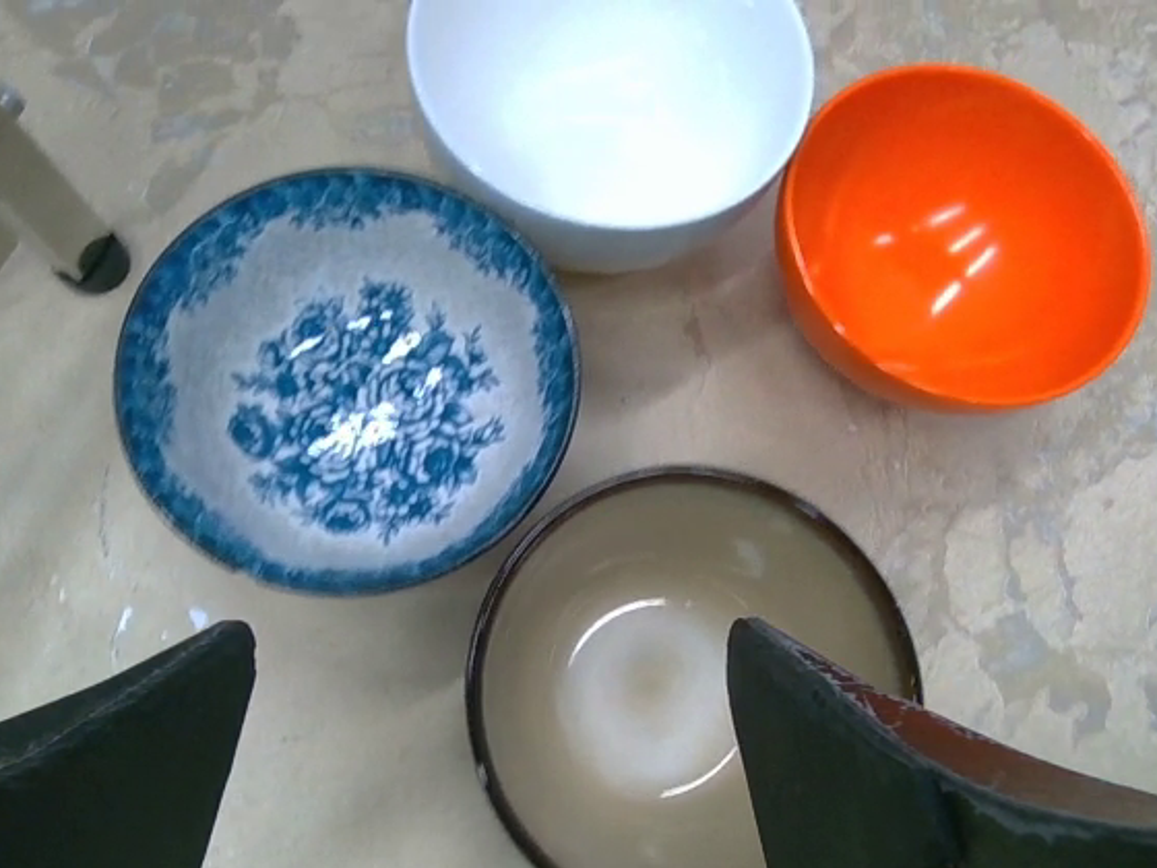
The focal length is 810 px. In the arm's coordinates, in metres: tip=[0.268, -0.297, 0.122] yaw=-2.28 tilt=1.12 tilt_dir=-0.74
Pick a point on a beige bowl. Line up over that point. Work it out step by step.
Beige bowl: pixel (598, 703)
Where the gripper would land: (485, 661)
Offset right in the image ≈ 0.035 m
Offset up in the image ≈ -0.007 m
Image right, in the arm's axes = (cos(yaw), sin(yaw)) = (cos(-2.28), sin(-2.28)) = (-0.651, -0.759)
Image up, in the arm's axes = (-sin(yaw), cos(yaw)) = (0.759, -0.651)
Move = offset right × image right + offset up × image up = 0.035 × (-0.651, -0.759) + (-0.007) × (0.759, -0.651) = (-0.028, -0.022) m
Goal = tip + move = (0.268, -0.297) + (-0.028, -0.022) = (0.240, -0.319) m
Distance to move = √((-0.028)² + (-0.022)²) = 0.036 m
Lined up already (within 0.02 m)? 0.036 ≥ 0.02, so no
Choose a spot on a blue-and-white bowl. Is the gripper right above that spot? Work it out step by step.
Blue-and-white bowl: pixel (346, 366)
Where the gripper would land: (485, 661)
Offset right in the image ≈ -0.045 m
Offset up in the image ≈ 0.095 m
Image right, in the arm's axes = (cos(yaw), sin(yaw)) = (cos(-2.28), sin(-2.28)) = (-0.651, -0.759)
Image up, in the arm's axes = (-sin(yaw), cos(yaw)) = (0.759, -0.651)
Move = offset right × image right + offset up × image up = -0.045 × (-0.651, -0.759) + 0.095 × (0.759, -0.651) = (0.101, -0.028) m
Goal = tip + move = (0.268, -0.297) + (0.101, -0.028) = (0.369, -0.325) m
Distance to move = √(0.101² + (-0.028)²) = 0.105 m
Lined up (within 0.02 m)? 0.105 ≥ 0.02, so no
